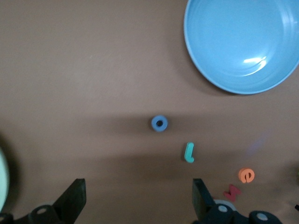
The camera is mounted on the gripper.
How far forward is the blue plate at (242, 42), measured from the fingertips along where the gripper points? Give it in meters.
0.143 meters.
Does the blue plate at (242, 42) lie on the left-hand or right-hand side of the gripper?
Right.
